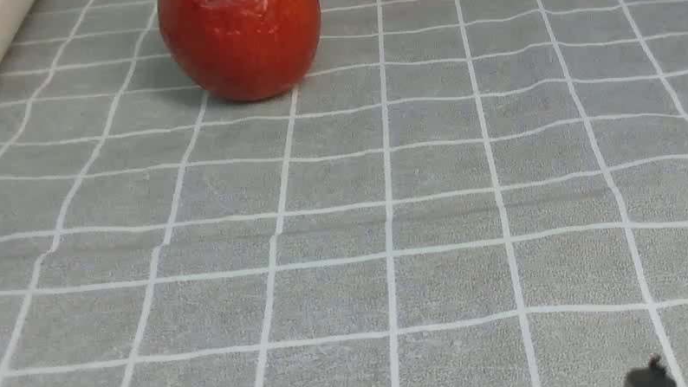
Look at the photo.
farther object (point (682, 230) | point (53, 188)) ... Point (53, 188)
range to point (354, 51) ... 46.4 cm
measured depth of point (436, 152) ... 37.7 cm
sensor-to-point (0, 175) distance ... 41.3 cm
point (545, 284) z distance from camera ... 29.7 cm
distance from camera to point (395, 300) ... 30.4 cm
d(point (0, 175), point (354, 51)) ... 19.7 cm
